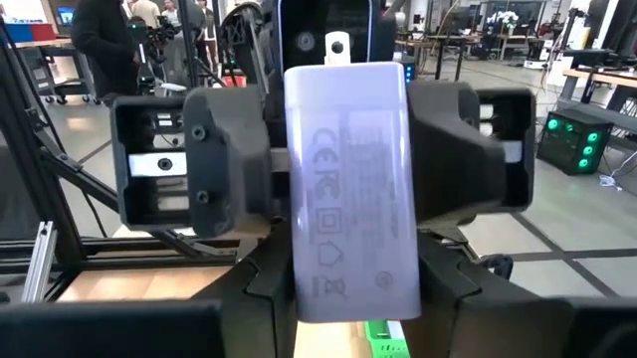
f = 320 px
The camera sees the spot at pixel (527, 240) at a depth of 204 cm.
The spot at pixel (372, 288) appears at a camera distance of 7 cm.
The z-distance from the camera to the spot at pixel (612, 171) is 281 cm.
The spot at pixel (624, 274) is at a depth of 175 cm.
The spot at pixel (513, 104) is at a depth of 15 cm.
